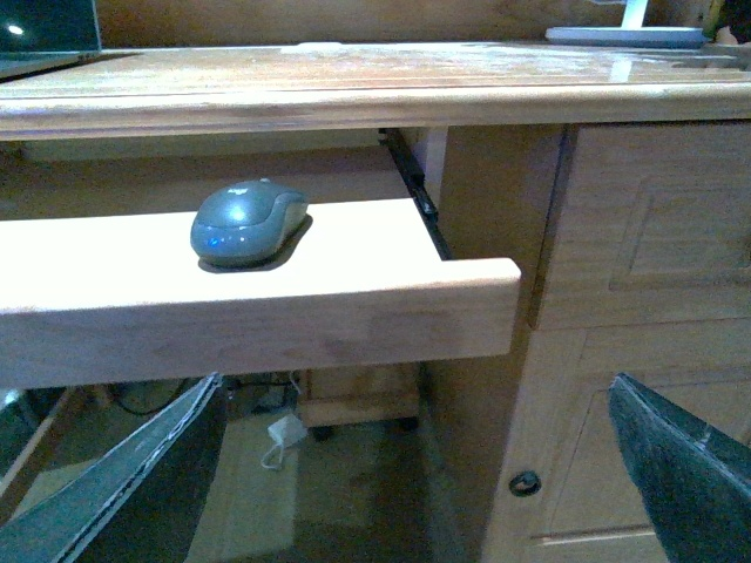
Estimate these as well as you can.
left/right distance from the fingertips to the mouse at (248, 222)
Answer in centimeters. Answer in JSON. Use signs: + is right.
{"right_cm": -7.6}
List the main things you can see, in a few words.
Desk, pull-out tray, computer mouse, cables, drawer knob
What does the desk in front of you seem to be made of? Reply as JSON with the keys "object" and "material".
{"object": "desk", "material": "wood"}
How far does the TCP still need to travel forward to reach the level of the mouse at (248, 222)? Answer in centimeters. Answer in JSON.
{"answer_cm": 15.5}
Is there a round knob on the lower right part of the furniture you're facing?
Yes, a dark one.
